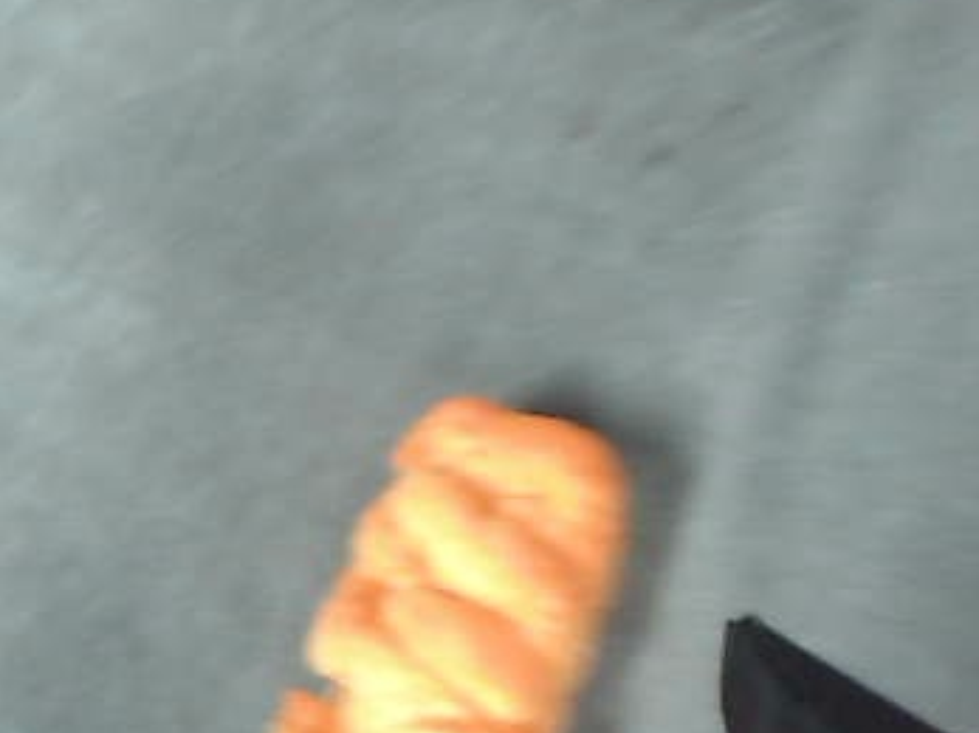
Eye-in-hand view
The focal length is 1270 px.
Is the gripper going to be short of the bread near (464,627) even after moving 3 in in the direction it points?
yep
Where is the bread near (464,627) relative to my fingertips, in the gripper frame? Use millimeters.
The TCP reaches the bread near (464,627) after a tool-frame translation of 28 mm to the right, 82 mm down and 132 mm forward.
